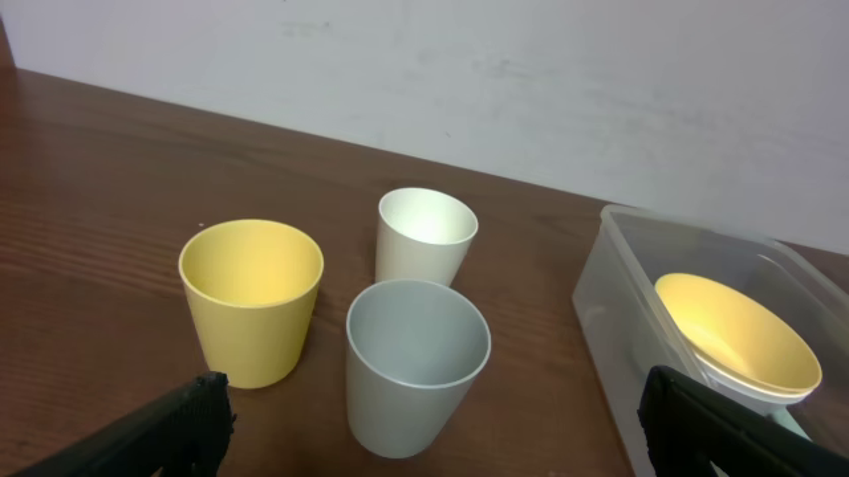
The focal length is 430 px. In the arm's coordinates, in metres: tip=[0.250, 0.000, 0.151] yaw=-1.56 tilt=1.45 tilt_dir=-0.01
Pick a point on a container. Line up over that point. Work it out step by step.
Container: pixel (613, 312)
Where the gripper would land: below the image
Offset right in the image ≈ 0.168 m
Offset up in the image ≈ 0.178 m
Image right, in the arm's axes = (cos(yaw), sin(yaw)) = (cos(-1.56), sin(-1.56)) = (0.011, -1.000)
Image up, in the arm's axes = (-sin(yaw), cos(yaw)) = (1.000, 0.011)
Move = offset right × image right + offset up × image up = 0.168 × (0.011, -1.000) + 0.178 × (1.000, 0.011) = (0.180, -0.166) m
Target = tip + move = (0.250, 0.000) + (0.180, -0.166) = (0.430, -0.166) m
Length of the move = √(0.180² + (-0.166)²) = 0.245 m
Lined up to begin with (within 0.02 m)? 0.245 ≥ 0.02, so no
